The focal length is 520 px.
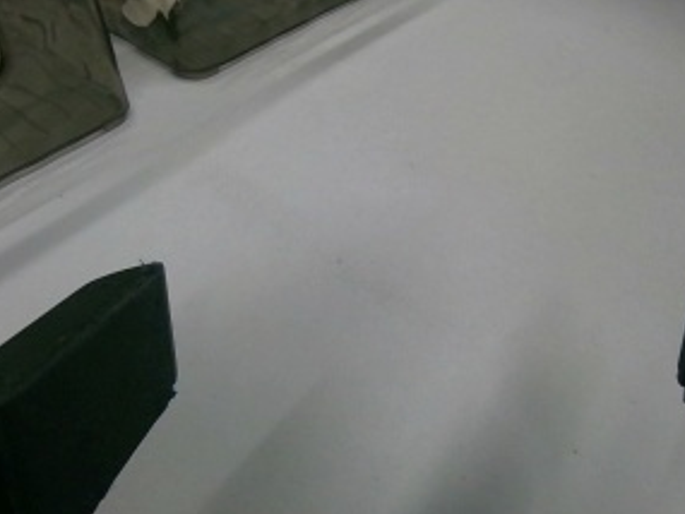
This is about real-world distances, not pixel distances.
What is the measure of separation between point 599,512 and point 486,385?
0.04 m

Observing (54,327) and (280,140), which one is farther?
(280,140)

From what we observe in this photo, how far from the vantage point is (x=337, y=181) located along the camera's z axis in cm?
18.0

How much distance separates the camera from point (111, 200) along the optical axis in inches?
6.62

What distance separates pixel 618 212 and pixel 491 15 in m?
0.14

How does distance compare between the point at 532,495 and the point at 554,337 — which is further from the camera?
the point at 554,337

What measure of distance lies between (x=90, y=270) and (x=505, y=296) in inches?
4.72

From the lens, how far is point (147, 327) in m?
0.08

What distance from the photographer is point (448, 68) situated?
0.23 meters

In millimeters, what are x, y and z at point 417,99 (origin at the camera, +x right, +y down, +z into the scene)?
(31, -65, 213)

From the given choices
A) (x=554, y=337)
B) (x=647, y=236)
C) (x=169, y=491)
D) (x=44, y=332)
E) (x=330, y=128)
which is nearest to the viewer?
(x=44, y=332)

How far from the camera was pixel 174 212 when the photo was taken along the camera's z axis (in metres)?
0.17

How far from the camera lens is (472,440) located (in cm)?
12.6

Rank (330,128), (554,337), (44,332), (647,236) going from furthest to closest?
(330,128) > (647,236) > (554,337) > (44,332)

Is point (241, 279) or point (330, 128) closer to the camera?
point (241, 279)

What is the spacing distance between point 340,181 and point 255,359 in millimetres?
71

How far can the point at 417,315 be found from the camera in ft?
0.48

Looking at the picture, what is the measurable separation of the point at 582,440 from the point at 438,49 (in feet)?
0.60

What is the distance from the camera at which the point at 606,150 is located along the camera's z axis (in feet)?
0.66

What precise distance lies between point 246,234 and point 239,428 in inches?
2.39

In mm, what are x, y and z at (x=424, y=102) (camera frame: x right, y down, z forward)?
(34, -64, 212)

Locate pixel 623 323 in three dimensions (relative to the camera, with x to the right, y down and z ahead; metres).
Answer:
(0.084, 0.020, 0.150)

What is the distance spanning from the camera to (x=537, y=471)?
0.12 meters
